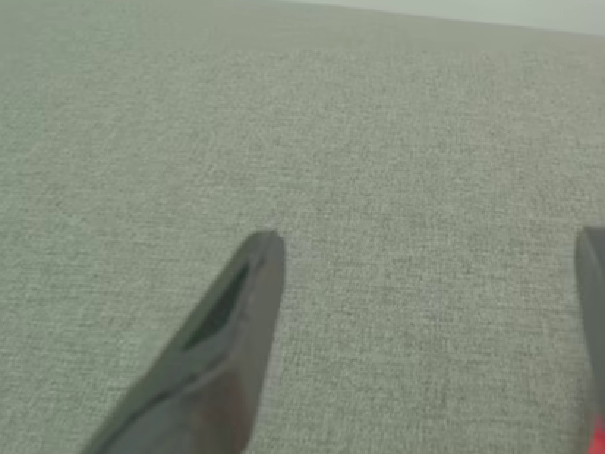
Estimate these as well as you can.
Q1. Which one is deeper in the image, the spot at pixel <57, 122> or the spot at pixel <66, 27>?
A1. spot at pixel <66, 27>

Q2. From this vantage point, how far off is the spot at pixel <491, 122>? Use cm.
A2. 32

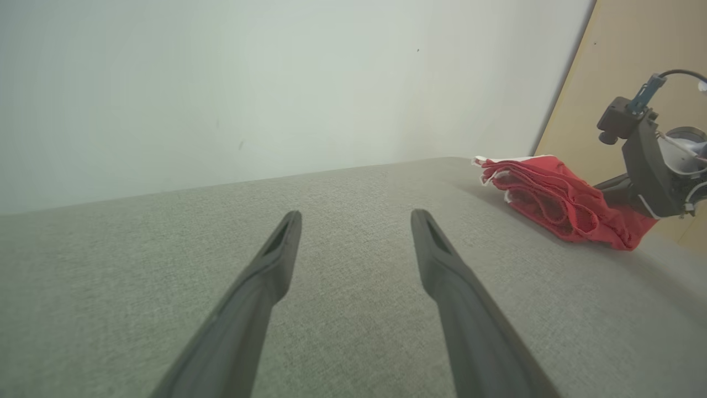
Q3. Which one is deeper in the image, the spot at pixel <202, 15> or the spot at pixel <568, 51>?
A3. spot at pixel <568, 51>

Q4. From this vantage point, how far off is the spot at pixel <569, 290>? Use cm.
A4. 22

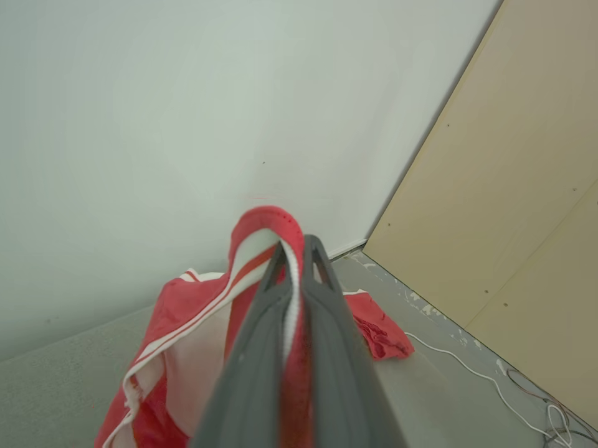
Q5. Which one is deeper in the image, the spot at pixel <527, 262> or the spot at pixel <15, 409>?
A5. spot at pixel <527, 262>

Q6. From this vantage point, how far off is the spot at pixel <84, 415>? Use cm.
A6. 35

